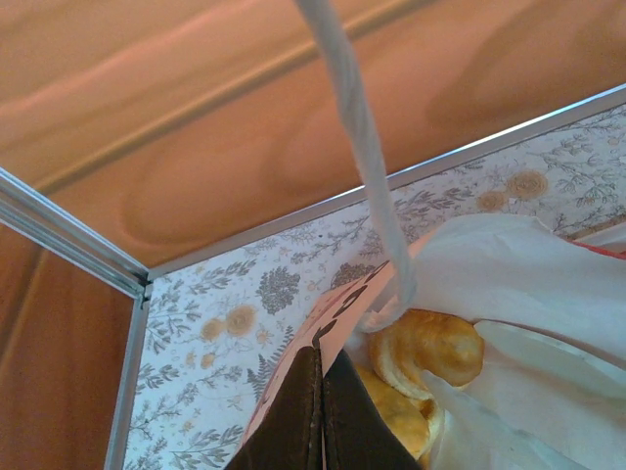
From the camera's point of view, is the spot at pixel (67, 152) or the spot at pixel (303, 202) farther away? Answer: The spot at pixel (303, 202).
How far apart, point to point, are the spot at pixel (257, 322) and the spot at pixel (160, 115)? I need it in centimetres. Answer: 25.7 cm
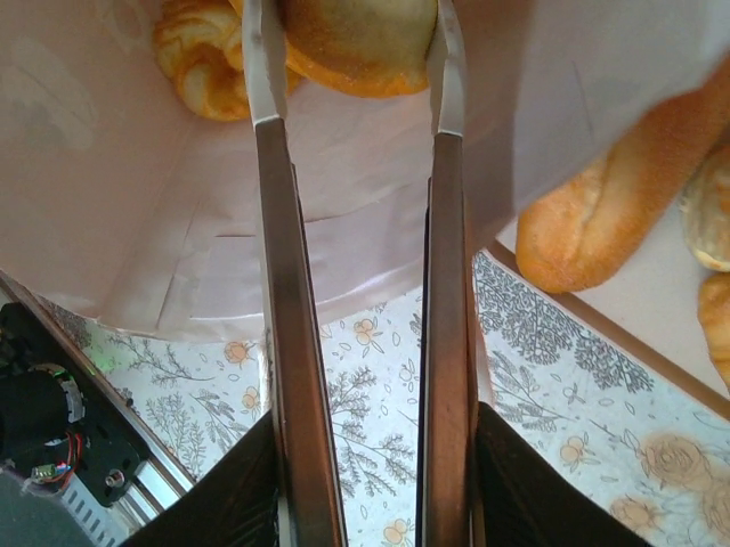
From the camera's point of view, is the spot at pixel (70, 509) or the golden bun at (356, 63) farther away? Answer: The spot at pixel (70, 509).
How far apart, point to point, are the golden bun at (356, 63) and the long loaf at (605, 217)? I need it in centimetres. Answer: 13.5 cm
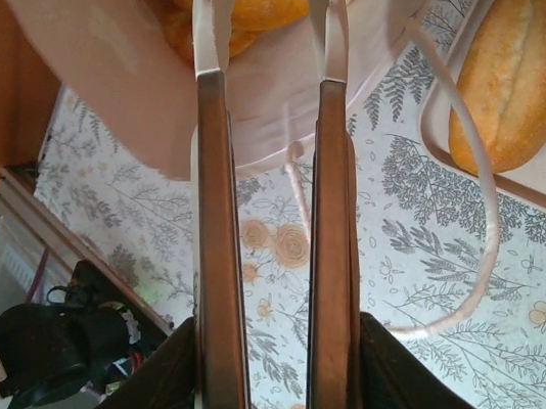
From the camera's point of view, is the spot at pixel (437, 348) or the spot at pixel (128, 233) farther away? Answer: The spot at pixel (128, 233).
How far apart, point to point, are the spot at pixel (214, 54) and the spot at pixel (184, 359)? I need it in centimetres. Answer: 7.4 cm
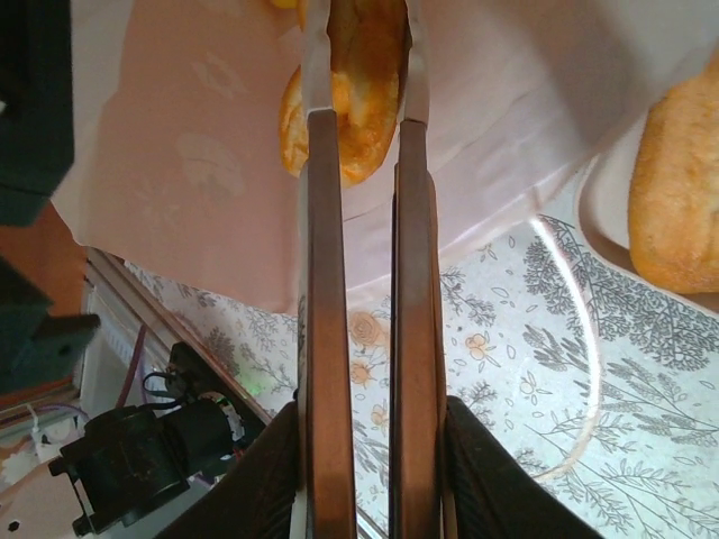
From the camera's point of view, is the spot at pixel (98, 347) or the spot at pixel (38, 492) farther away? Answer: The spot at pixel (98, 347).
How far apart, point to point, are the spot at pixel (630, 162) and the golden bun at (363, 107)? I need it in centimetres. Answer: 15.8 cm
